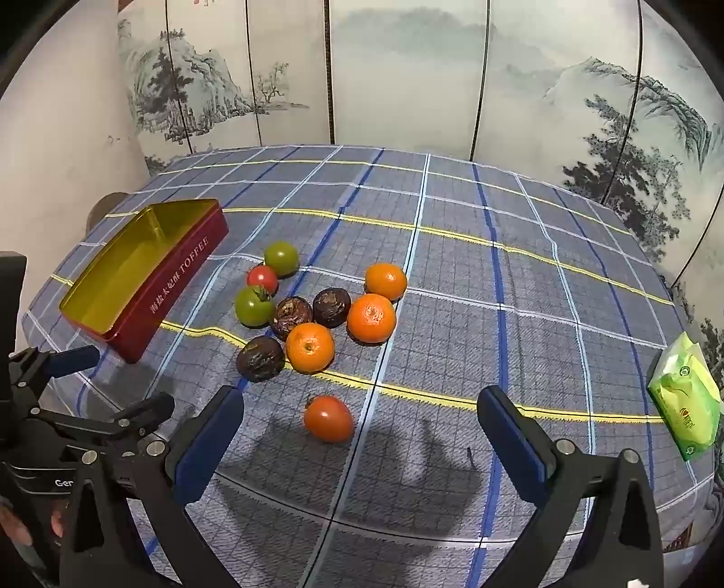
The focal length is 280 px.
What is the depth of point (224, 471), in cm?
16.0
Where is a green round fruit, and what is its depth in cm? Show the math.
Location: (252, 305)
Endpoints: (246, 286), (261, 326)
Span in the image = sqrt((261 - 246)^2 + (326 - 286)^2) = 43 px
True span: about 3.7 cm
Distance from the camera = focal length * true span / span in the image = 280 * 3.7 / 43 = 24.1 cm
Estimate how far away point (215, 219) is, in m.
0.316
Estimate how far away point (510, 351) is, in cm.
22.4
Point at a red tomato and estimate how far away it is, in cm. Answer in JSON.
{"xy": [262, 274], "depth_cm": 25.5}
